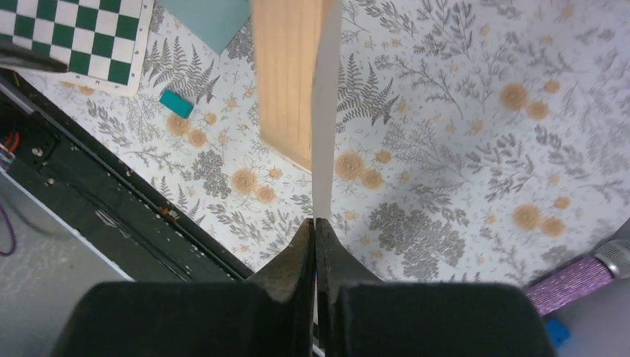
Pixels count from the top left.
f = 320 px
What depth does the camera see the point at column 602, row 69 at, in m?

0.460 meters.

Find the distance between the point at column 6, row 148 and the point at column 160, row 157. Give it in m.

0.279 meters.

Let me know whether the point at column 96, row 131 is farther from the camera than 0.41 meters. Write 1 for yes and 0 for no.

1

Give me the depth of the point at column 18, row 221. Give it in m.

0.573 meters.

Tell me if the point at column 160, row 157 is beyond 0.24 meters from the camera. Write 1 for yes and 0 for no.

1

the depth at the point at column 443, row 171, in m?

0.493 meters.

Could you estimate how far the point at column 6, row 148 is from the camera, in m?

0.554 meters.

